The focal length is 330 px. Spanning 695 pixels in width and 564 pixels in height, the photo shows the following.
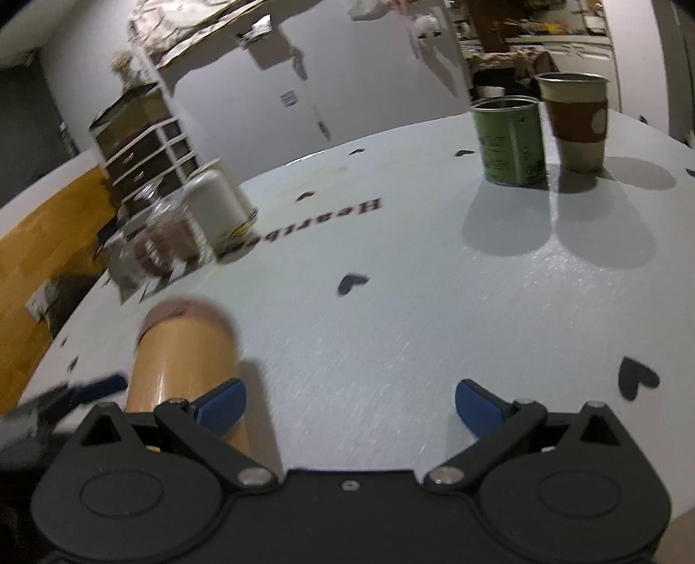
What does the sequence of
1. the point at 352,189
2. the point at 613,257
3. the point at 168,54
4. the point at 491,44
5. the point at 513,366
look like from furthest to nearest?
the point at 491,44
the point at 168,54
the point at 352,189
the point at 613,257
the point at 513,366

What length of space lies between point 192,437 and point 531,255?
23.0 centimetres

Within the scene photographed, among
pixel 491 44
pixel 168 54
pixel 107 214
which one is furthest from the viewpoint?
pixel 491 44

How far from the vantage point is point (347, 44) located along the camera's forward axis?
967 mm

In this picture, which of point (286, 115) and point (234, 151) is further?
point (234, 151)

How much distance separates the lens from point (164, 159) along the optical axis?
3.440ft

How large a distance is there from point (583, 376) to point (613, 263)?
0.10 metres

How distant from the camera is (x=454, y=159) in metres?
0.39

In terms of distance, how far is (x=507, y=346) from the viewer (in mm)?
162

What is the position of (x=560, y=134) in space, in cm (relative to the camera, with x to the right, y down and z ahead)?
(22.1, -16.0, 26.4)

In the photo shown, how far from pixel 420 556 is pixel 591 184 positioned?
1.147ft

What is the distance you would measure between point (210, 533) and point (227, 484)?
1.5cm

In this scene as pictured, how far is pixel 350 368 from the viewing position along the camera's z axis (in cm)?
19.1

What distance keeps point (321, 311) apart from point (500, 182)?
226 mm

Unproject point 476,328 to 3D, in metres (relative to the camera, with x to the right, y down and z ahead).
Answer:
(0.076, 0.027, 0.180)

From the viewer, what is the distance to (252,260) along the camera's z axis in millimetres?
361

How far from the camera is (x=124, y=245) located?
41.0 cm

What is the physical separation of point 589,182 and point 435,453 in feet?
0.98

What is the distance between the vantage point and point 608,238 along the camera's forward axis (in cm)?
19.0

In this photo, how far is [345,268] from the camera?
0.28m

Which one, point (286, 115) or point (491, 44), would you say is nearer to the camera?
point (286, 115)

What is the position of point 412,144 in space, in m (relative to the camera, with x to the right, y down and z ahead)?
(0.106, -0.229, 0.500)

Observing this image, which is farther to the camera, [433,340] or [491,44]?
[491,44]
